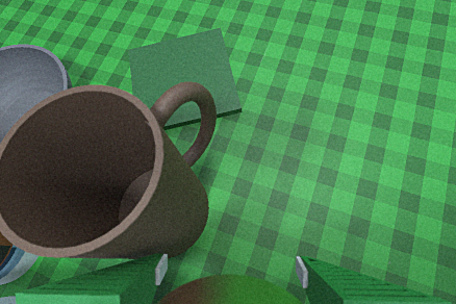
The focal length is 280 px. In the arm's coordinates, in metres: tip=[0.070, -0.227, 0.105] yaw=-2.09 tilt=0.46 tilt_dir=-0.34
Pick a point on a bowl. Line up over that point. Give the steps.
Bowl: pixel (4, 95)
Going straight down, the gripper lands at: (237, 262)
Offset right in the image ≈ -0.208 m
Offset up in the image ≈ 0.134 m
Image right, in the arm's axes = (cos(yaw), sin(yaw)) = (cos(-2.09), sin(-2.09)) = (-0.496, -0.868)
Image up, in the arm's axes = (-sin(yaw), cos(yaw)) = (0.868, -0.496)
Move = offset right · image right + offset up · image up = -0.208 · (-0.496, -0.868) + 0.134 · (0.868, -0.496) = (0.219, 0.114) m
Target = tip + move = (0.070, -0.227) + (0.219, 0.114) = (0.289, -0.113) m
Length of the move = √(0.219² + 0.114²) = 0.247 m
Lined up already (within 0.02 m)? 0.247 ≥ 0.02, so no
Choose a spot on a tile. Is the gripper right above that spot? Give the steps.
Tile: pixel (183, 66)
Going straight down, the gripper lands at: (237, 262)
Offset right in the image ≈ -0.049 m
Offset up in the image ≈ 0.160 m
Image right, in the arm's axes = (cos(yaw), sin(yaw)) = (cos(-2.09), sin(-2.09)) = (-0.496, -0.868)
Image up, in the arm's axes = (-sin(yaw), cos(yaw)) = (0.868, -0.496)
Move = offset right · image right + offset up · image up = -0.049 · (-0.496, -0.868) + 0.160 · (0.868, -0.496) = (0.163, -0.037) m
Target = tip + move = (0.070, -0.227) + (0.163, -0.037) = (0.233, -0.264) m
Length of the move = √(0.163² + (-0.037)²) = 0.167 m
Lined up (within 0.02 m)? 0.167 ≥ 0.02, so no
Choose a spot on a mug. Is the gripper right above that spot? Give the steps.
Mug: pixel (101, 176)
Going straight down, the gripper lands at: (237, 262)
Offset right in the image ≈ -0.085 m
Offset up in the image ≈ 0.049 m
Image right, in the arm's axes = (cos(yaw), sin(yaw)) = (cos(-2.09), sin(-2.09)) = (-0.496, -0.868)
Image up, in the arm's axes = (-sin(yaw), cos(yaw)) = (0.868, -0.496)
Move = offset right · image right + offset up · image up = -0.085 · (-0.496, -0.868) + 0.049 · (0.868, -0.496) = (0.085, 0.049) m
Target = tip + move = (0.070, -0.227) + (0.085, 0.049) = (0.155, -0.178) m
Length of the move = √(0.085² + 0.049²) = 0.098 m
Lined up (within 0.02 m)? 0.098 ≥ 0.02, so no
